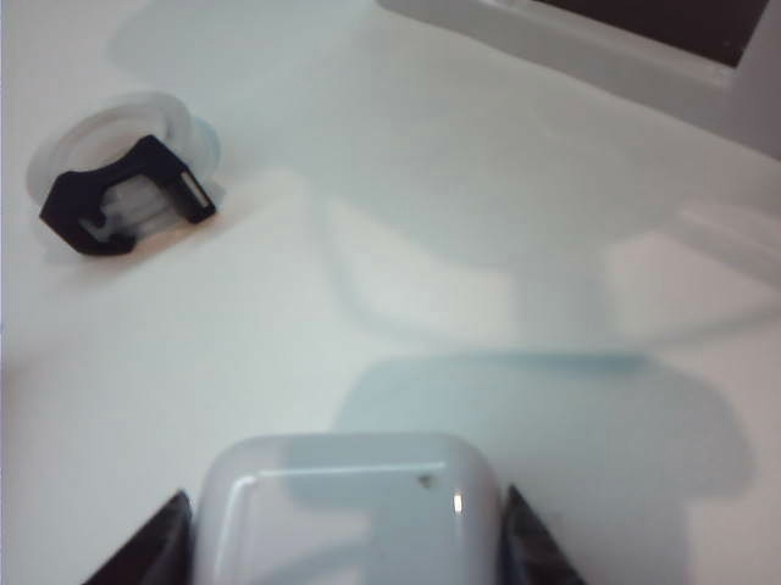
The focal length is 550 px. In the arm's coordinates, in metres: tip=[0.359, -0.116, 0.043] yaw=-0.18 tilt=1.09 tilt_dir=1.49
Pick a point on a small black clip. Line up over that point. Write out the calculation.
Small black clip: at (75, 200)
Where the gripper would land: (346, 515)
Gap right in the image ≈ -0.077 m
Gap up in the image ≈ 0.078 m
Image right, in the arm's axes = (cos(yaw), sin(yaw)) = (cos(-0.18), sin(-0.18)) = (0.984, -0.179)
Image up, in the arm's axes = (-sin(yaw), cos(yaw)) = (0.179, 0.984)
Move = gap right * image right + gap up * image up = -0.077 * (0.984, -0.179) + 0.078 * (0.179, 0.984) = (-0.062, 0.091) m
Target = tip + move = (0.359, -0.116) + (-0.062, 0.091) = (0.297, -0.025) m
Distance to move = sqrt((-0.062)^2 + 0.091^2) = 0.110 m
Lined up before moving (within 0.02 m)? 0.110 >= 0.02, so no
